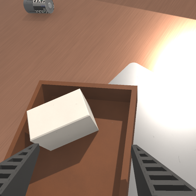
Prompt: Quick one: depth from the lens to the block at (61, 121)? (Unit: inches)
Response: 6.8 in

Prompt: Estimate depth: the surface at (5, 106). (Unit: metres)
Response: 0.270 m

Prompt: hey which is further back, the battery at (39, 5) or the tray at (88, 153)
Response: the battery

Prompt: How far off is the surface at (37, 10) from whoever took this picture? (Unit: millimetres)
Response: 372 mm

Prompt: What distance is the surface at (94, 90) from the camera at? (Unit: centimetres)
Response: 21.2 cm

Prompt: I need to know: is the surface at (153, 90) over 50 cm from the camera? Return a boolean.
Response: false

